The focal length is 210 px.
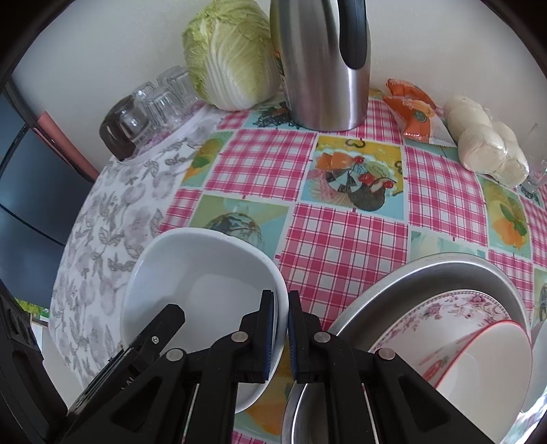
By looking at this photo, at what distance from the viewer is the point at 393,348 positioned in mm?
117

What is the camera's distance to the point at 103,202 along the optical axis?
0.315m

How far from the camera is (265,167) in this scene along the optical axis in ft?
0.814

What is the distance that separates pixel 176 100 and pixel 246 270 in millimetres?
356

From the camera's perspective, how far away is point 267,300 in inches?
4.24

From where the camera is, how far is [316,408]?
0.325 feet

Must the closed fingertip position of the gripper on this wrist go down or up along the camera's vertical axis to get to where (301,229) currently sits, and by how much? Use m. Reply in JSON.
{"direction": "up", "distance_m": 0.048}

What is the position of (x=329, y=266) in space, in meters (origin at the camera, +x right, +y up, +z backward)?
(0.049, -0.024, -0.191)

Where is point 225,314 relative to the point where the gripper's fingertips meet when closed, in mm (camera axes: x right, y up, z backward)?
(-44, -25, -34)

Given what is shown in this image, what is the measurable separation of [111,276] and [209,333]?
0.207 metres

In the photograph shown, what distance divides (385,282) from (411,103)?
0.267 meters

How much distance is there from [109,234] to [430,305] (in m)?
0.426

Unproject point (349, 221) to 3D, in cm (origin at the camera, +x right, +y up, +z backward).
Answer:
(7.3, 2.0, -20.3)

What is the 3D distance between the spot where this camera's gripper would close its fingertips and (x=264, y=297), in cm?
2.2

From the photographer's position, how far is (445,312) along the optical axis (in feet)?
0.376

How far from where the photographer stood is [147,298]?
13.1 cm

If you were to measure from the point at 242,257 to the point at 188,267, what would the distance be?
0.057 meters

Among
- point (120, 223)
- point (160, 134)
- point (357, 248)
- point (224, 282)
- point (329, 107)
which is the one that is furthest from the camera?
point (160, 134)

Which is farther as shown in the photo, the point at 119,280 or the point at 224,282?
the point at 119,280

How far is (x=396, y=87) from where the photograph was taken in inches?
8.90

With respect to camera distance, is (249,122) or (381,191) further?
(249,122)

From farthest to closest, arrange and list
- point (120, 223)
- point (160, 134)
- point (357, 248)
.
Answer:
point (160, 134) > point (120, 223) > point (357, 248)

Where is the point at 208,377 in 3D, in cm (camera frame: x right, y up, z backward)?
(-2.2, -4.4, -5.5)

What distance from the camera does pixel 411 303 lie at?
0.376 ft

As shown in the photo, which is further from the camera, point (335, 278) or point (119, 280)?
point (119, 280)

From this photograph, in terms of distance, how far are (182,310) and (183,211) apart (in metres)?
0.146

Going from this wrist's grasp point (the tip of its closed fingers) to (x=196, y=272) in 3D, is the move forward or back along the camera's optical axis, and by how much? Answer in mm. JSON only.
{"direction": "forward", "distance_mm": 33}
